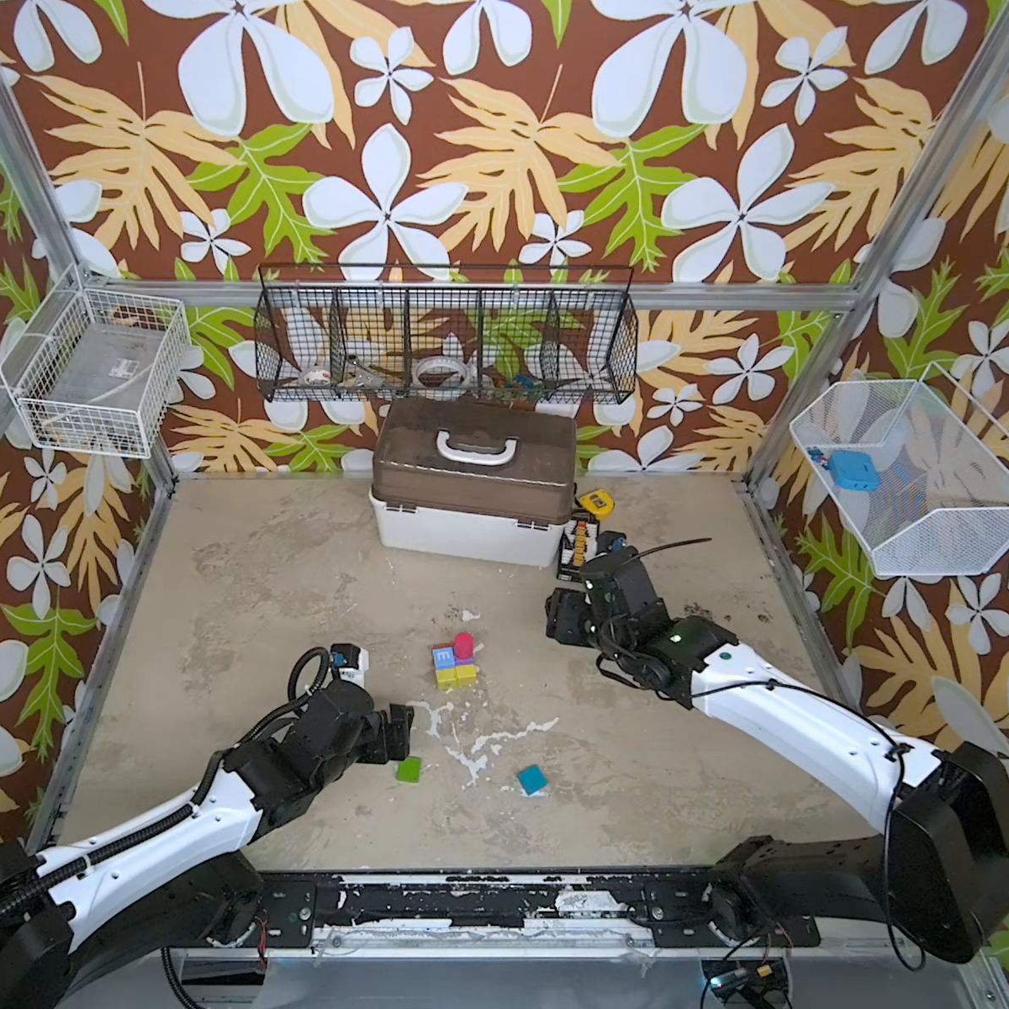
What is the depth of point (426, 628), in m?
1.01
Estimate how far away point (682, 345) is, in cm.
104.5
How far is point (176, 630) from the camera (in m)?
1.01
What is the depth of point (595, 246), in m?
0.91
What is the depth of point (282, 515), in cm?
116.6
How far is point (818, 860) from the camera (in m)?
0.56
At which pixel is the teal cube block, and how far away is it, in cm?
(533, 779), 86.3 cm
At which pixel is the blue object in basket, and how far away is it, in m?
(854, 470), 0.870 m
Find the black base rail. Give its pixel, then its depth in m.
(286, 910), 0.754 m
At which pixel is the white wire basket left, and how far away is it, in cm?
(103, 372), 87.3 cm
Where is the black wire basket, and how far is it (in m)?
(409, 334), 0.985 m
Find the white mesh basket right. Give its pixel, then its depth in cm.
(954, 492), 79.2 cm
